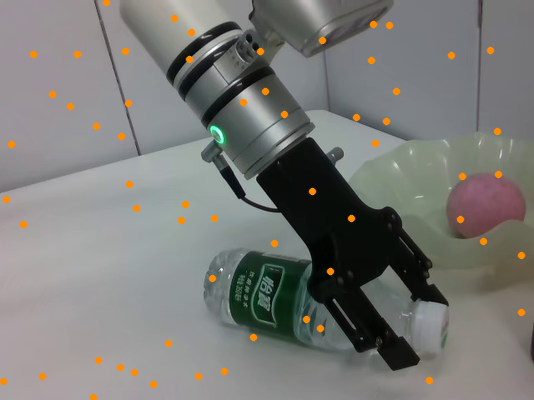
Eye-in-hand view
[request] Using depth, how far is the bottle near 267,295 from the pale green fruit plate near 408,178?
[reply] 25.1 cm
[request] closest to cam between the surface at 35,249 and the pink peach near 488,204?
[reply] the pink peach near 488,204
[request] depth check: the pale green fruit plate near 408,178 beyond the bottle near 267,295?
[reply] yep
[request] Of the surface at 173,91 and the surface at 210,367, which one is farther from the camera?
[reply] the surface at 173,91
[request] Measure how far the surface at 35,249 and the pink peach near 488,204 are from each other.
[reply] 48.7 cm
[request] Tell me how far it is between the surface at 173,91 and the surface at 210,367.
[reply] 57.6 cm
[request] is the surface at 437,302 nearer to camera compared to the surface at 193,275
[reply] yep
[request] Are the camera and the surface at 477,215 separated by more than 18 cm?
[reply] yep
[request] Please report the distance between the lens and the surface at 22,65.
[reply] 74.3 cm
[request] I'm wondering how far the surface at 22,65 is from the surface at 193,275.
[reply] 46.7 cm
